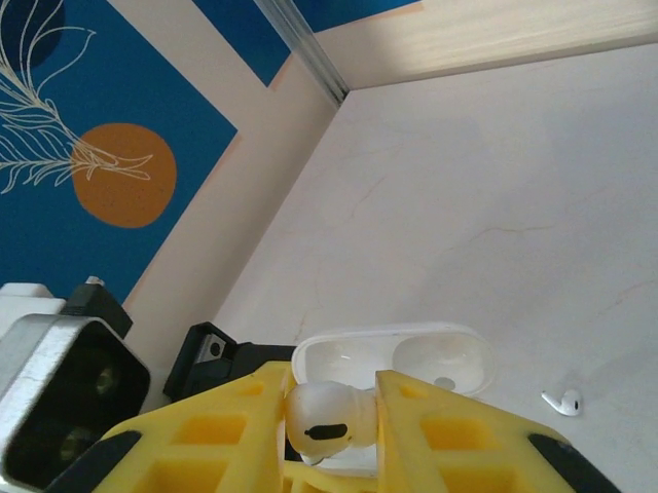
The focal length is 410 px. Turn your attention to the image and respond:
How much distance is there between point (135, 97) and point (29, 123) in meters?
0.147

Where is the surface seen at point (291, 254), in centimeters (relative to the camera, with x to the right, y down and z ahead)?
(-5.9, 1.3, 67.7)

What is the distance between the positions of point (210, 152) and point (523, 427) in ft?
2.351

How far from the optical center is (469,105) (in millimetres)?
624

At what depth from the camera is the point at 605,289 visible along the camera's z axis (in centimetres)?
38.4

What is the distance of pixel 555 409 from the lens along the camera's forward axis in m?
0.356

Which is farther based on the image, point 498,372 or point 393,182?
point 393,182

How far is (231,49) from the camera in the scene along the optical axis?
2.331 ft

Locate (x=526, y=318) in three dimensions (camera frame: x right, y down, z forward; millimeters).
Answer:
(204, 74, 410)

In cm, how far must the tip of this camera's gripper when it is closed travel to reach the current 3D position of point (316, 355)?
2.9

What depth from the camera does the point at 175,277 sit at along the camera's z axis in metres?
0.703

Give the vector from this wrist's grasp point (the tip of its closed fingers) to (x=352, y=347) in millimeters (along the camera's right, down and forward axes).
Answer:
(6, -4, 25)

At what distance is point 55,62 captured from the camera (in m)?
0.537

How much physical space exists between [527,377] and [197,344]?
0.334 m

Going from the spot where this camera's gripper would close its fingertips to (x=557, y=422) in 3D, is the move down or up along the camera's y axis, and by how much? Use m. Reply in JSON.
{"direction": "down", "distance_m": 0.121}

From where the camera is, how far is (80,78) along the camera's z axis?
0.560 metres

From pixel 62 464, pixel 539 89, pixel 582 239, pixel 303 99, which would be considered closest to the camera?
pixel 62 464

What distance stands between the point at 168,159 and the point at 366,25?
1.369ft

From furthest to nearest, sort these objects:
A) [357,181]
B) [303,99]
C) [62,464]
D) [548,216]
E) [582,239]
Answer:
[303,99] > [357,181] > [548,216] > [582,239] > [62,464]

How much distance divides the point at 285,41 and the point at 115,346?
2.606 ft

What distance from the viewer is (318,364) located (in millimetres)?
123

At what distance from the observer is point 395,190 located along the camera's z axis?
2.021 ft

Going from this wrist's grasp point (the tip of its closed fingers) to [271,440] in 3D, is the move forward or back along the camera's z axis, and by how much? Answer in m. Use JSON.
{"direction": "back", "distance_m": 0.023}

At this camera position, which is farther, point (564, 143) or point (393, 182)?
point (393, 182)

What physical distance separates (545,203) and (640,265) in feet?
0.389

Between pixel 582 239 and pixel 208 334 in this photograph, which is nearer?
pixel 208 334

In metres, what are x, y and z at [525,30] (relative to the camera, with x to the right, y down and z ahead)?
(0.289, -0.314, 0.581)
